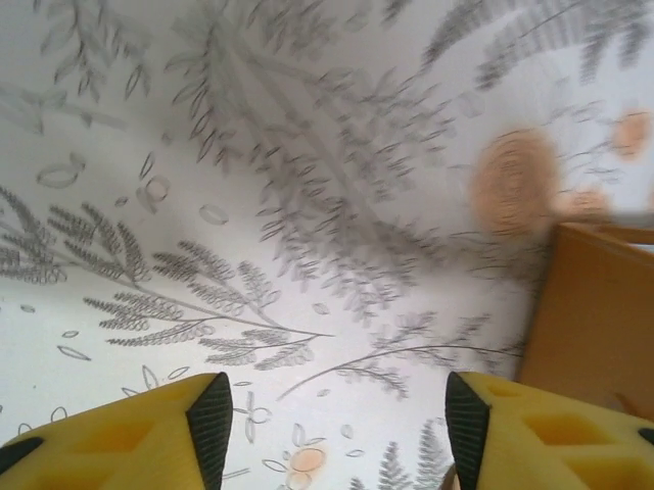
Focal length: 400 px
**Question:** Range to pixel (170, 279)?
**Answer:** 0.117 m

**Question:** Pick the farther one: pixel (333, 133) or pixel (564, 246).
**Answer:** pixel (564, 246)

**Question:** What's the camera's distance to pixel (292, 144)?
**Answer:** 0.117 m

**Question:** Could you estimate how far pixel (311, 384) is from the camera?
**Answer:** 0.142 m

**Question:** Taking depth into account, what's the distance between pixel (524, 312) and pixel (311, 384)?
**Answer:** 0.094 m

**Question:** What's the distance between pixel (564, 246) and pixel (292, 144)?
**Answer:** 0.112 m

**Question:** So how far away from us is pixel (557, 336) in this picture?
**Answer:** 0.153 m

